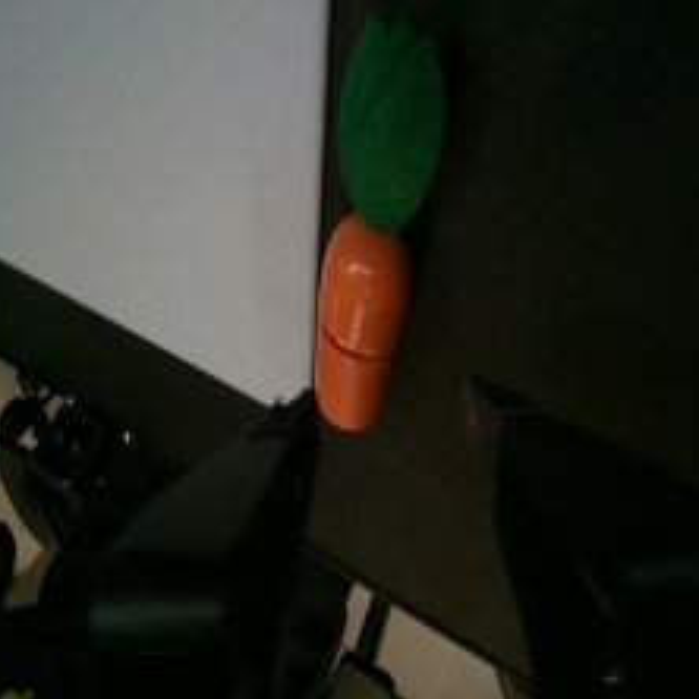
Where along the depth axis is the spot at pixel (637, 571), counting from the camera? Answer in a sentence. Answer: From where the picture was taken, the spot at pixel (637, 571) is about 69 millimetres away.
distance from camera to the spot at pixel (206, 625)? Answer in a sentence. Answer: The spot at pixel (206, 625) appears at a camera distance of 71 millimetres.
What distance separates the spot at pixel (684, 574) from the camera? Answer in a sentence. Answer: Seen from the camera, the spot at pixel (684, 574) lies at a depth of 69 millimetres.
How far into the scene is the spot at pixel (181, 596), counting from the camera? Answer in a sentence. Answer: The camera's distance to the spot at pixel (181, 596) comes out to 71 millimetres.
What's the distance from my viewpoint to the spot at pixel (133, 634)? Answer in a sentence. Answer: The picture puts the spot at pixel (133, 634) at a depth of 71 millimetres.
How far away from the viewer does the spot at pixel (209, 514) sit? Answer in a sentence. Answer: The z-distance from the camera to the spot at pixel (209, 514) is 83 millimetres.
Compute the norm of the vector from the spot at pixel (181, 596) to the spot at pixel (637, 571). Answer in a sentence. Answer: A string stretched from the spot at pixel (181, 596) to the spot at pixel (637, 571) would measure 65 millimetres.
